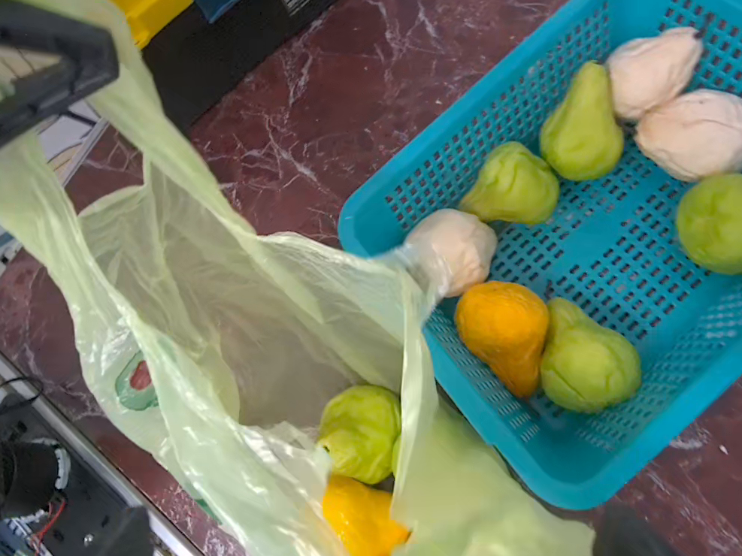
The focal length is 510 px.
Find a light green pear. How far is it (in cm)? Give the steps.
Pixel: (581, 138)
Edges: (558, 106), (623, 147)
Size in the image = sqrt((623 - 558)**2 + (147 - 106)**2) = 77 px
Physical size ~ 6.3 cm
Depth = focal length * physical size / size in the image = 510 * 6.3 / 77 = 41.7 cm
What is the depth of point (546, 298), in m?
0.45
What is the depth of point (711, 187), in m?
0.39
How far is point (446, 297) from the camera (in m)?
0.44
